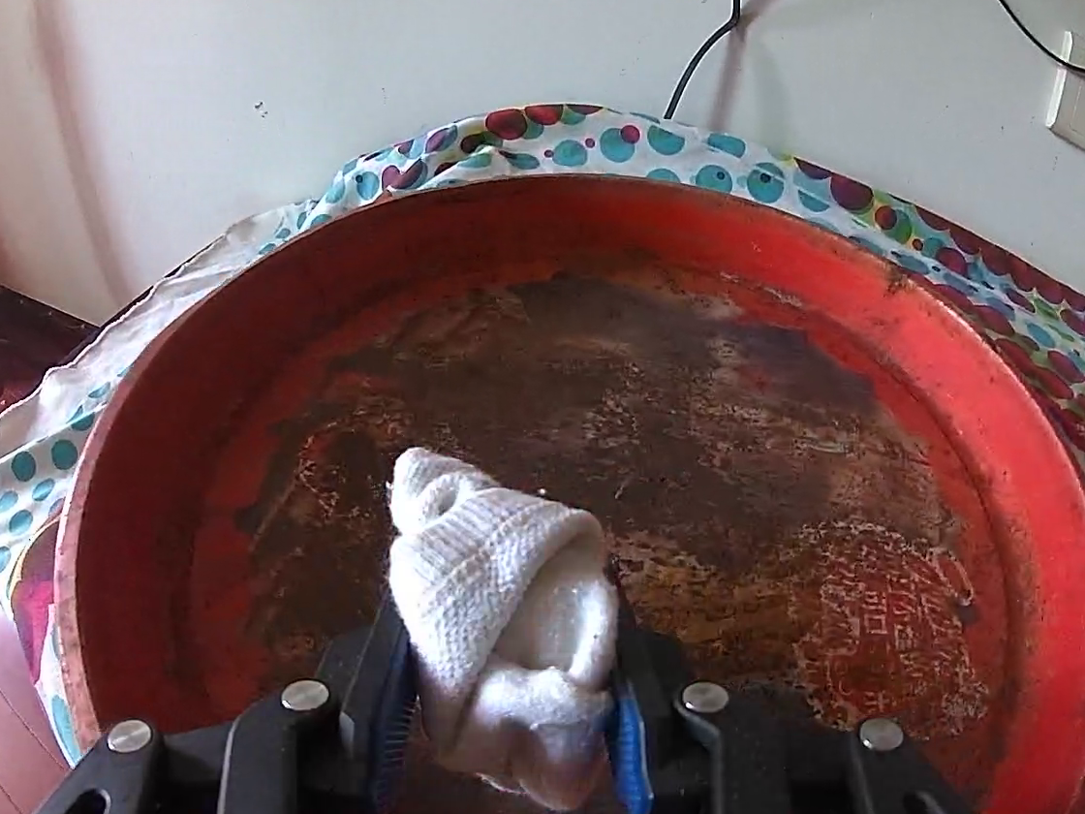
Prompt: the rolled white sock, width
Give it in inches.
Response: Approx. 1.4 inches

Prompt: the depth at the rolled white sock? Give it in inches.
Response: Approx. 3.7 inches

